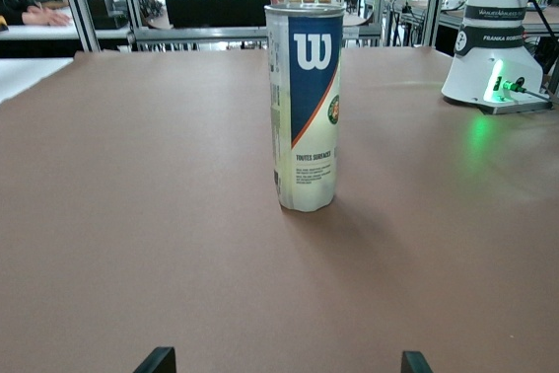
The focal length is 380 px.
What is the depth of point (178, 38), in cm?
175.4
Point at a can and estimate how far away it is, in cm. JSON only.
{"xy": [304, 31], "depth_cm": 33.9}
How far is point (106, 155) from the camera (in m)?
0.588
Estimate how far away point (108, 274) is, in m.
0.359
